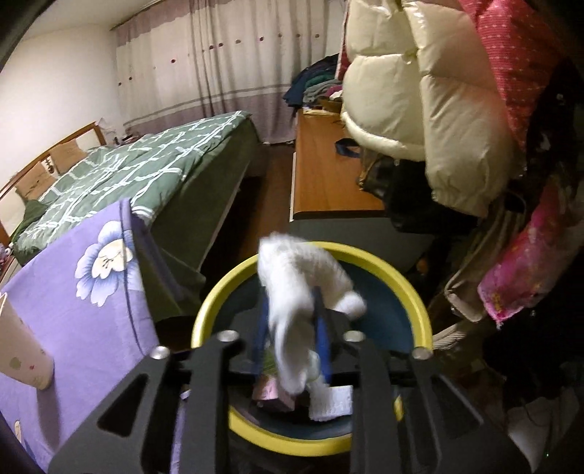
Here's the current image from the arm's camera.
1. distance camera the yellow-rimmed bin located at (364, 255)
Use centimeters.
25.5 cm or so.
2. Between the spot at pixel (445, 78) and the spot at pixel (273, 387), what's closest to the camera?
That would be the spot at pixel (445, 78).
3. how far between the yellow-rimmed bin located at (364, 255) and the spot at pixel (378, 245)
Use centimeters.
36.0 cm
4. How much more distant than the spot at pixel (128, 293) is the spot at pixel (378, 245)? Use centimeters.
By about 40.5 cm.
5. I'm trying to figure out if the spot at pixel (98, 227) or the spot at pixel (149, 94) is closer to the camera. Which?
The spot at pixel (98, 227) is closer to the camera.
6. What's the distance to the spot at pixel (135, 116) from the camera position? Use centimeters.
The spot at pixel (135, 116) sits about 232.0 cm away.
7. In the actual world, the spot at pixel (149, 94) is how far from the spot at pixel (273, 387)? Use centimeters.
That's roughly 347.4 cm.
